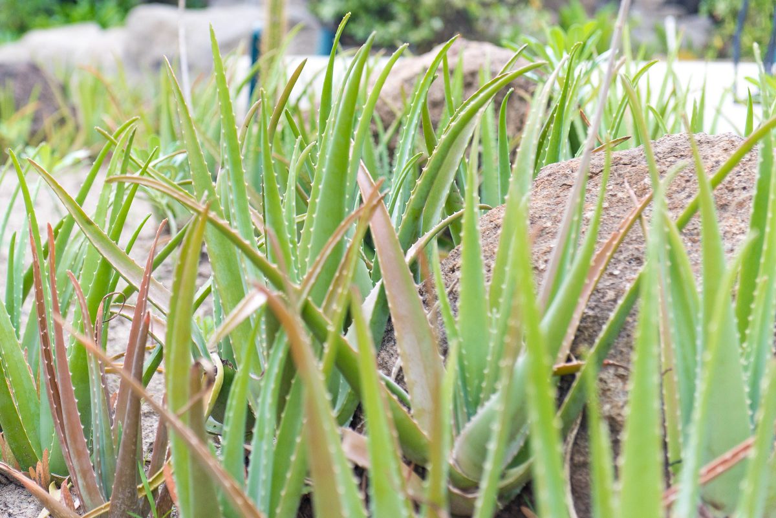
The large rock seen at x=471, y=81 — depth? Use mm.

That's 3184 mm.

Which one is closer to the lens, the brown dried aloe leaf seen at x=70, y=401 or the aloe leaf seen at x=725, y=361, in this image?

The aloe leaf, by the look of it.

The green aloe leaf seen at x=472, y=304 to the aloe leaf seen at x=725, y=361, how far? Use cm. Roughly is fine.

Roughly 32 cm in a straight line.

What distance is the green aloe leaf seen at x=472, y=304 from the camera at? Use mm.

I'd estimate 1354 mm.

